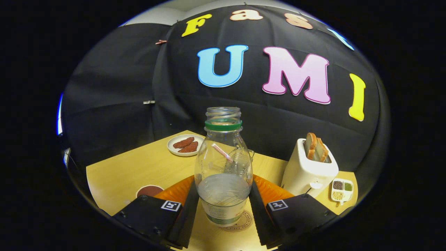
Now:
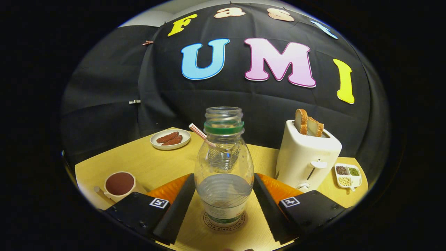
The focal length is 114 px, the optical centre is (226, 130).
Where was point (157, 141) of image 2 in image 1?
[174, 146]
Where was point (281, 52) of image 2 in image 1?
[299, 65]
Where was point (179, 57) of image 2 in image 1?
[196, 61]
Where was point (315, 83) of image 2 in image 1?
[329, 99]
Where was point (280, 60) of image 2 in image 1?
[298, 74]
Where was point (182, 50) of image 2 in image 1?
[199, 53]
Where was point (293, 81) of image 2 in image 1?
[308, 97]
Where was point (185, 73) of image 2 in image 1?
[201, 79]
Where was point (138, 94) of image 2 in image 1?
[152, 95]
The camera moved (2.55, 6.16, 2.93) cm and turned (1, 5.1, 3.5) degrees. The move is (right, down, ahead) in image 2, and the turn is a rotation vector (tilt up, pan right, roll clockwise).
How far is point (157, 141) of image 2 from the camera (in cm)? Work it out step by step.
In image 1: (174, 146)
Lens distortion: too large to triangulate
Depth ≈ 50.0 cm
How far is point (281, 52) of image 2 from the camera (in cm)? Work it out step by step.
In image 1: (299, 65)
Lens distortion: too large to triangulate
Depth ≈ 36.3 cm
